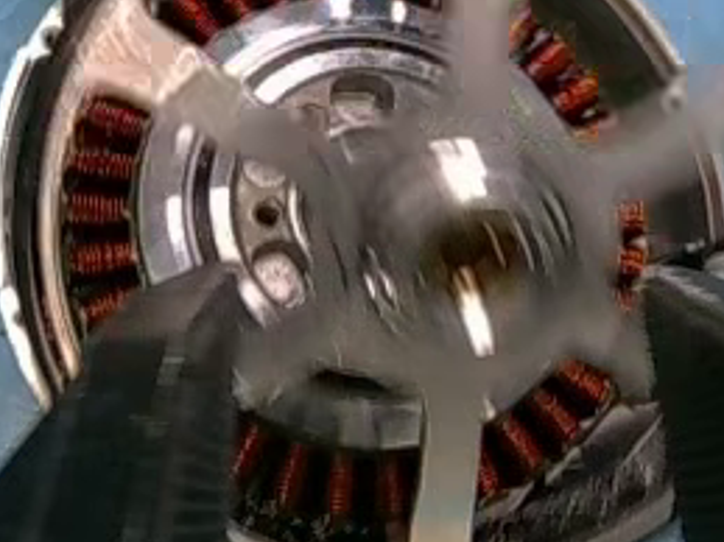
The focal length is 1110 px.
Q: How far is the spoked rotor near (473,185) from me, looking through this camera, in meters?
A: 0.110 meters.
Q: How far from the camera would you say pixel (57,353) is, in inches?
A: 4.6 inches.
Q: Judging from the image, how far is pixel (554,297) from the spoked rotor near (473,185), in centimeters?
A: 1.4 centimeters.
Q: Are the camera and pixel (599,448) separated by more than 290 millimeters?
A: No.
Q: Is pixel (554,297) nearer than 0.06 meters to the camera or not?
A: No.
